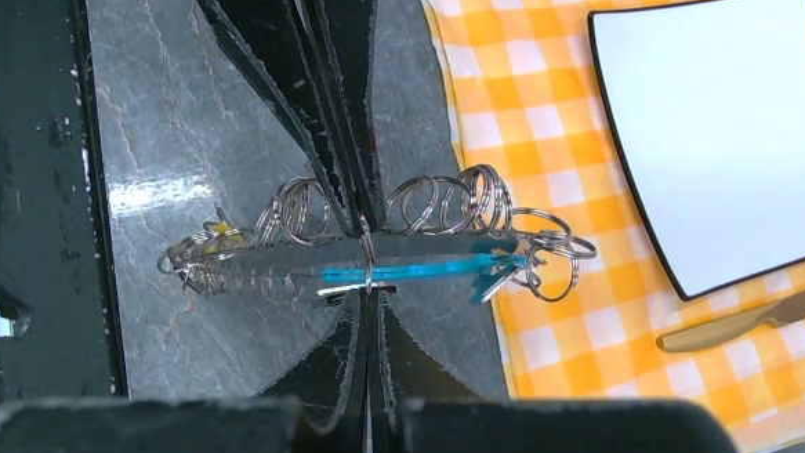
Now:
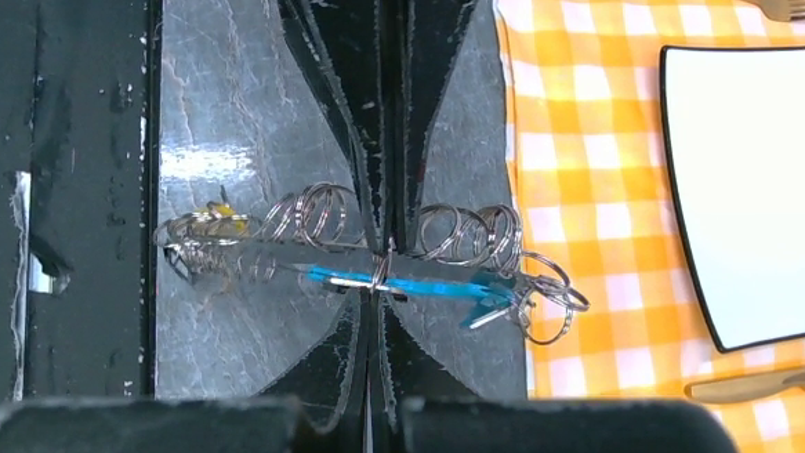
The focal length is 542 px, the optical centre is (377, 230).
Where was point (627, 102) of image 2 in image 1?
[563, 71]
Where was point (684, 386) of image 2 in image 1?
[655, 338]
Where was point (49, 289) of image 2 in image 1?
[10, 332]
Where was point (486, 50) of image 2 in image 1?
[419, 38]
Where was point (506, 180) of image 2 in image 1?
[454, 162]
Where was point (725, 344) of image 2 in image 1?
[688, 292]
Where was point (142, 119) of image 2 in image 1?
[84, 151]
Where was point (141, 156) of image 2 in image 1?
[87, 188]
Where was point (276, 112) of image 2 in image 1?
[218, 126]
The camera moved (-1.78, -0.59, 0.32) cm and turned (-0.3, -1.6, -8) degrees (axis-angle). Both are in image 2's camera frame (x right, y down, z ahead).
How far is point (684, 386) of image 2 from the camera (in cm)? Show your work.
In image 1: (655, 338)
Lens distortion: small
Corrected for the turn = (655, 338) rotated by (0.3, 1.6, 8) degrees = (656, 376)
Shift in x = 656 - 684 = -28 px
Pixels from centre = 656 - 377 = 279 px
Depth = (focal length · move right - pixels from centre · move ahead) / shift = (542 · (-1.78) - 279 · 0.32) / (-28) = (-964.76 - 89.28) / (-28) = -1054.04 / (-28) = 37.6 cm
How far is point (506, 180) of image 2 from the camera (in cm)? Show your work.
In image 1: (454, 162)
Lens distortion: small
Corrected for the turn = (454, 162) rotated by (0.3, 1.6, 8) degrees = (478, 171)
Shift in x = 478 - 506 = -28 px
Pixels from centre = 478 - 377 = 101 px
Depth = (focal length · move right - pixels from centre · move ahead) / shift = (542 · (-1.78) - 101 · 0.32) / (-28) = (-964.76 - 32.32) / (-28) = -997.08 / (-28) = 35.6 cm
